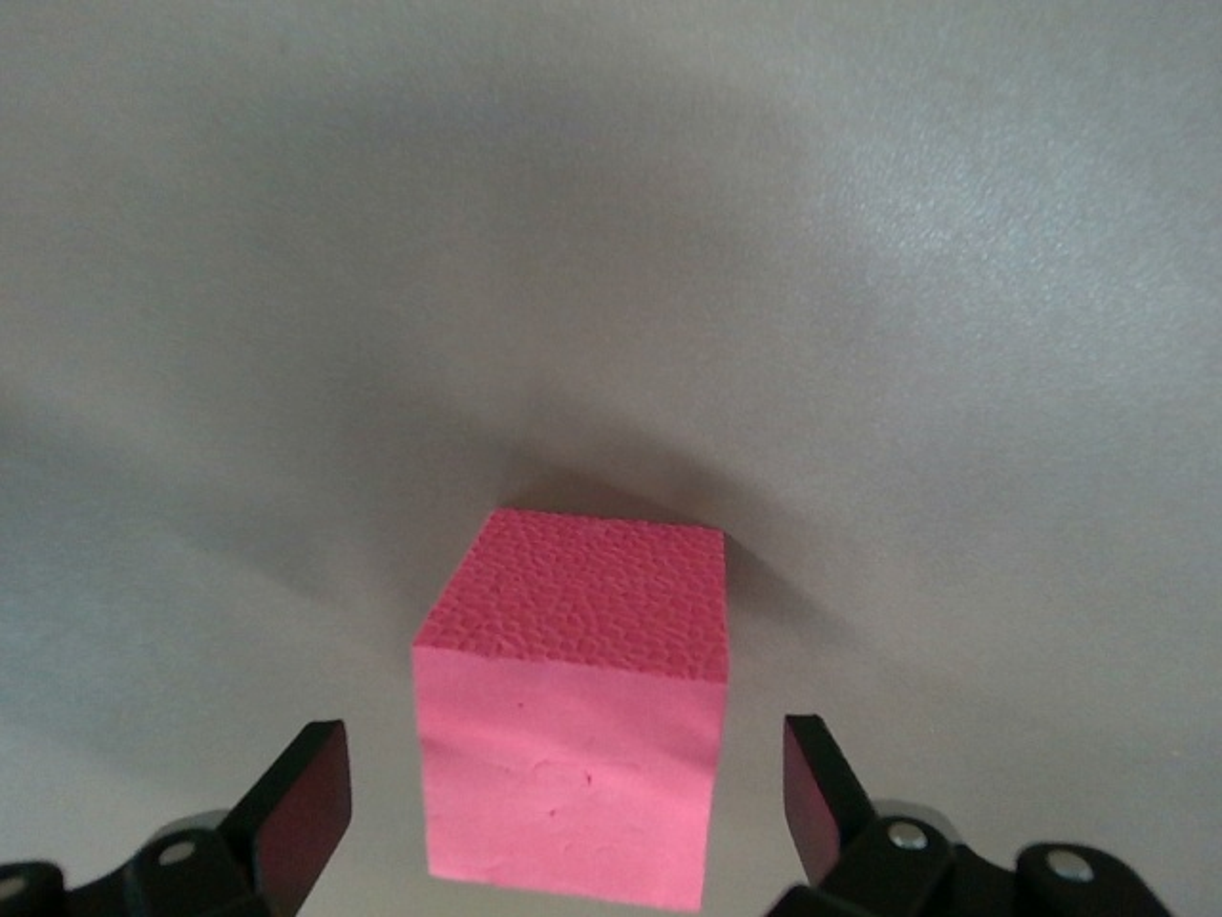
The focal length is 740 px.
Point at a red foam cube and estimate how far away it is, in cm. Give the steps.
Location: (573, 751)
Edges: (416, 688), (723, 722)
Apparent size = √((723 - 416)² + (722 - 688)²) = 309 px
Real size ≈ 5.9 cm
Distance from the camera = focal length · real size / apparent size = 740 · 5.9 / 309 = 14.1 cm
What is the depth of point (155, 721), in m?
0.23
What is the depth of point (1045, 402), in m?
0.17
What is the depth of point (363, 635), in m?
0.21
